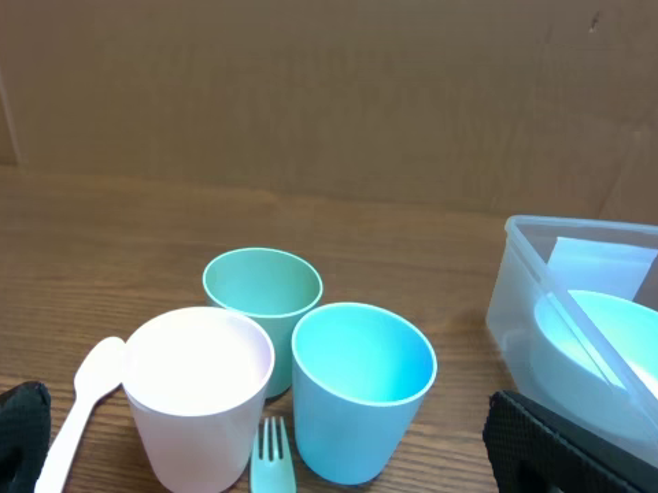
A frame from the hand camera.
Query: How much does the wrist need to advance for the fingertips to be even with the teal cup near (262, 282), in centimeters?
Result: 21 centimeters
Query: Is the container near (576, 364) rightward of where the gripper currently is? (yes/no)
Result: yes
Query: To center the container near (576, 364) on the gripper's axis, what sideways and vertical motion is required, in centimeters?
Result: 17 centimeters right; 10 centimeters down
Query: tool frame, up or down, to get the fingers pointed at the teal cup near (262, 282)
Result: down
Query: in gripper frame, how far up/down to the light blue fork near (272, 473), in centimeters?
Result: 16 centimeters down
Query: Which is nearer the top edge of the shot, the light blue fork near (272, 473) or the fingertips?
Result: the fingertips
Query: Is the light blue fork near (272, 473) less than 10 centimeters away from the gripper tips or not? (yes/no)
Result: no
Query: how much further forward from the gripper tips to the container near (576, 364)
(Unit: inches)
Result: 5 inches
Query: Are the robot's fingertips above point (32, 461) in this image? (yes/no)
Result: yes
